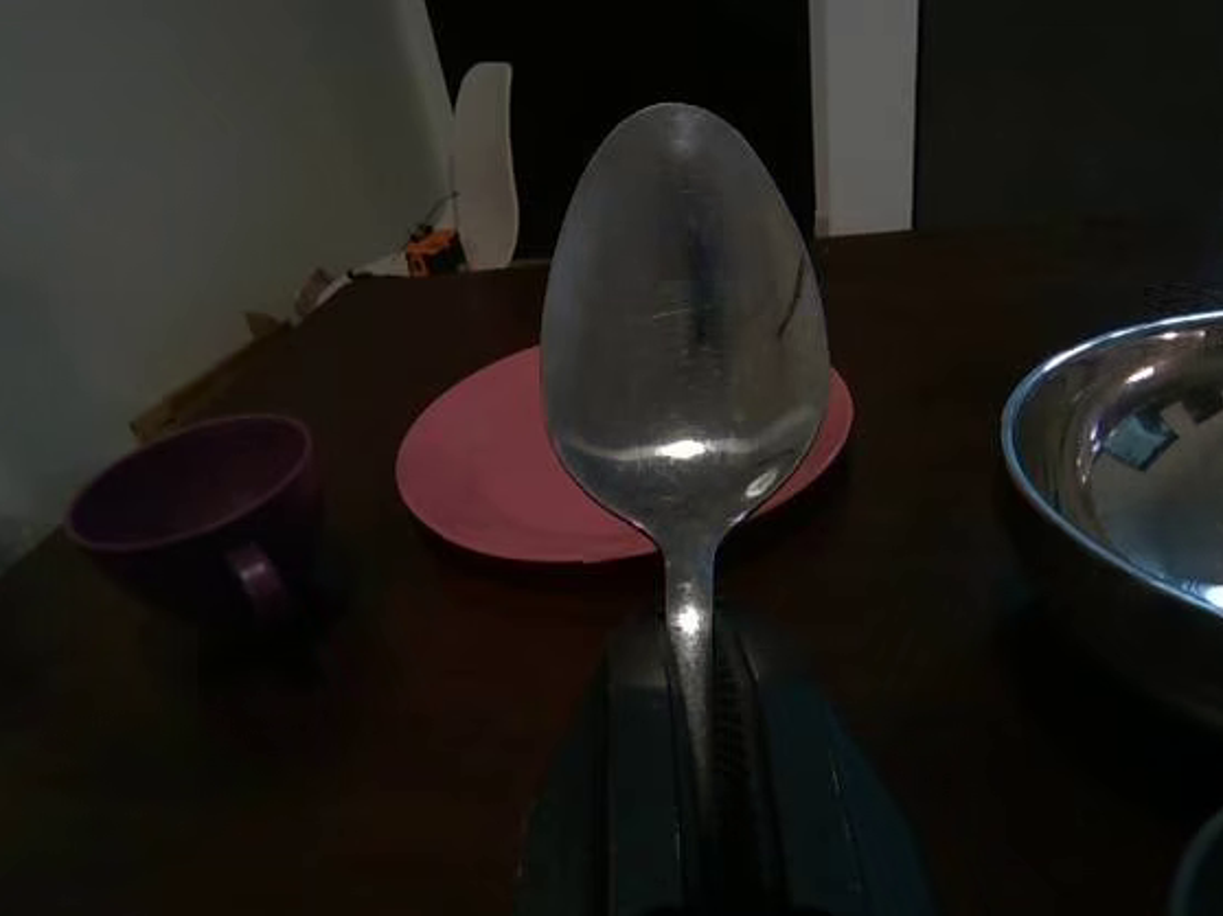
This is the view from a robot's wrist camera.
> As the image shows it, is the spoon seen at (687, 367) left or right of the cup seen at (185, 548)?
right
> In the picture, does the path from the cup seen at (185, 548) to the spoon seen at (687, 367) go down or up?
up
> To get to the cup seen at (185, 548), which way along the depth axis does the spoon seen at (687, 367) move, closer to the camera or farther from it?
farther
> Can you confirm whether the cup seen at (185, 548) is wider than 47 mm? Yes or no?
yes
